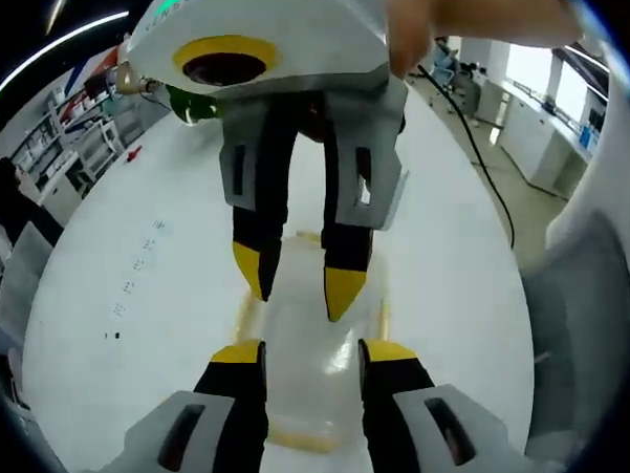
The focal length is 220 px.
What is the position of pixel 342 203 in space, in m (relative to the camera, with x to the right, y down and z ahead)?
(0.012, -0.014, 0.094)

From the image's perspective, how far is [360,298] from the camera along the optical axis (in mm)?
242

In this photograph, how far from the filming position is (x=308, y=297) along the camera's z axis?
247 mm

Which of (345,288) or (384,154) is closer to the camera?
(384,154)

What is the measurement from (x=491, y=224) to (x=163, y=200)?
620mm

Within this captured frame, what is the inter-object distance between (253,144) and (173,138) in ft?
2.31

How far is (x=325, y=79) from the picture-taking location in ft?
0.20

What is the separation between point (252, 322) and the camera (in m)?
0.23

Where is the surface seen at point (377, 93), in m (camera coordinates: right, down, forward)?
(0.024, -0.054, 0.069)

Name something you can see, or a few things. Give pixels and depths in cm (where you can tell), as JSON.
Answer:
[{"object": "black cable", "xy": [481, 162]}, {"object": "clear plastic food container", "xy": [304, 405]}, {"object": "white table", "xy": [130, 248], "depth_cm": 31.0}]

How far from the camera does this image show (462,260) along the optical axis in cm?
25.7

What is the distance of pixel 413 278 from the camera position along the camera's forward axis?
0.821ft

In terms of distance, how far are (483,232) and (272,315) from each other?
33.5 cm

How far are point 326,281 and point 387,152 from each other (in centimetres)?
6.8

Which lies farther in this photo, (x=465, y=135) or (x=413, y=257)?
(x=465, y=135)

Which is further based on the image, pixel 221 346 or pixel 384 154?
pixel 221 346

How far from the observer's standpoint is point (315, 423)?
0.16 meters

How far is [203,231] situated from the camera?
31.8cm
